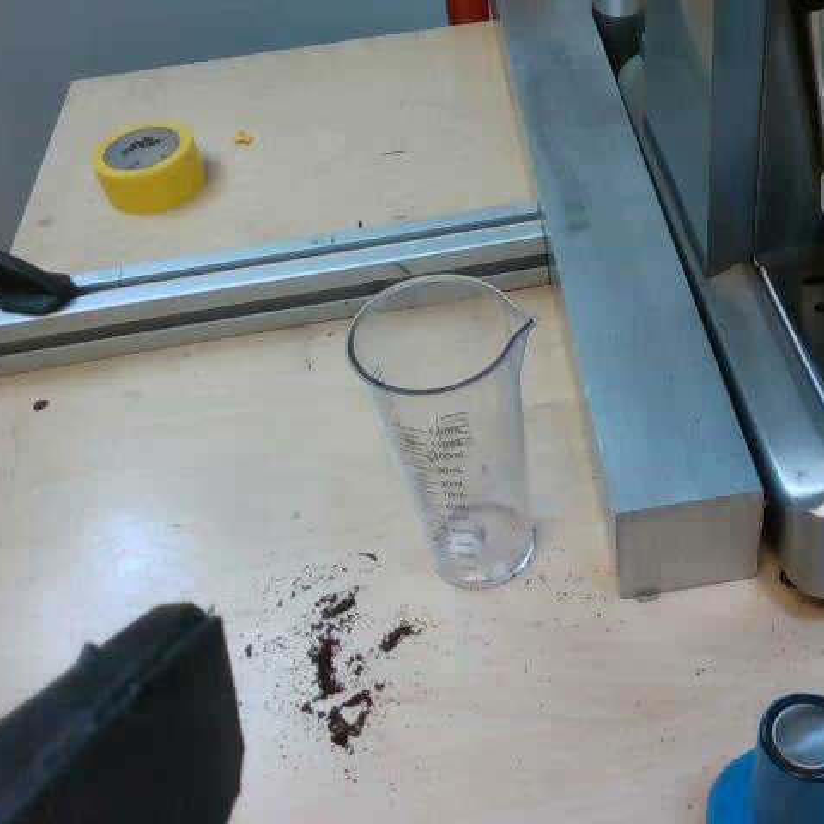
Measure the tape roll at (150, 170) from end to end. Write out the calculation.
Physical span ~ 5.4 cm
Edge pixels: (102, 185), (197, 151)
Apparent span = sqrt((197 - 102)**2 + (185 - 151)**2) = 101 px
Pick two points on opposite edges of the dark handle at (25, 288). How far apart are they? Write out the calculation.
Physical span ~ 2.4 cm
Edge pixels: (17, 312), (34, 266)
Apparent span = sqrt((34 - 17)**2 + (312 - 266)**2) = 49 px
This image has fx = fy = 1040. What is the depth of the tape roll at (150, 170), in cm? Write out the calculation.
Distance from the camera = focal length * physical span / apparent span = 1040 * 5.4 / 101 = 55.6 cm
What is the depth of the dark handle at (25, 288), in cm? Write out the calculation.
Distance from the camera = focal length * physical span / apparent span = 1040 * 2.4 / 49 = 50.9 cm
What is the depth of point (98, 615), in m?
0.40
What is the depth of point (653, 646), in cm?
36.8
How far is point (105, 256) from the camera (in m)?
0.55
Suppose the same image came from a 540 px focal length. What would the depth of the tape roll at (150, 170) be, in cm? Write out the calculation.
Distance from the camera = focal length * physical span / apparent span = 540 * 5.4 / 101 = 28.9 cm
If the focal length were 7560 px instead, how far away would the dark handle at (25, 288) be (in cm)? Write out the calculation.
Distance from the camera = focal length * physical span / apparent span = 7560 * 2.4 / 49 = 370.3 cm
